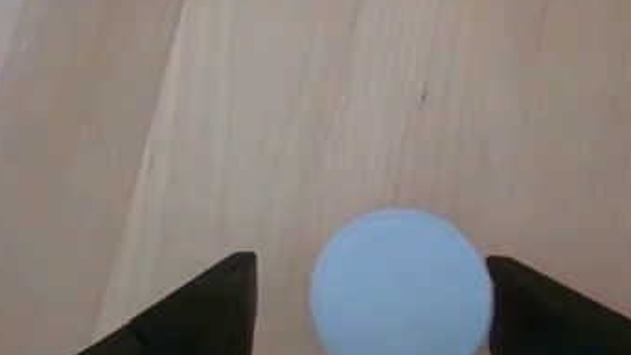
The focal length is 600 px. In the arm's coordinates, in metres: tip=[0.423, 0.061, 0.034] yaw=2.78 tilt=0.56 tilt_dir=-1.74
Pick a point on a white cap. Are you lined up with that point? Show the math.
White cap: at (400, 293)
Spot straight below the gripper: (373, 287)
Offset right in the picture ~ 0.005 m
Offset up in the picture ~ -0.001 m
Picture right, in the arm's axes = (cos(yaw), sin(yaw)) = (cos(2.78), sin(2.78)) = (-0.935, 0.354)
Picture up, in the arm's axes = (-sin(yaw), cos(yaw)) = (-0.354, -0.935)
Move = offset right * picture right + offset up * picture up = 0.005 * (-0.935, 0.354) + (-0.001) * (-0.354, -0.935) = (-0.004, 0.003) m
Goal = tip + move = (0.423, 0.061) + (-0.004, 0.003) = (0.419, 0.064) m
Length of the move = sqrt((-0.004)**2 + 0.003**2) = 0.005 m
Lined up (within 0.02 m)? 0.005 < 0.02, so yes
